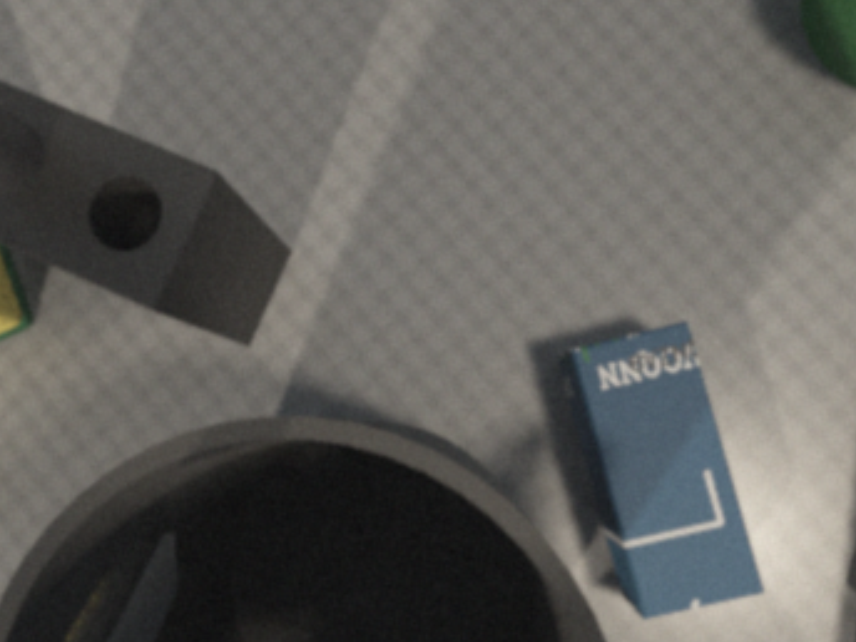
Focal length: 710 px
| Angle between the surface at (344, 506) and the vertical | 90 deg |
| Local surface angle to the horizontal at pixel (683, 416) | 0 deg |
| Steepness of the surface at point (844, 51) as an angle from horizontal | 82 deg |
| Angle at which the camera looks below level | 82 deg |
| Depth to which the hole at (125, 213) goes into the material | 0.019 m |
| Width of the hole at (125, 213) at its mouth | 0.016 m |
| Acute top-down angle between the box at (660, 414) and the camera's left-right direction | 76 deg |
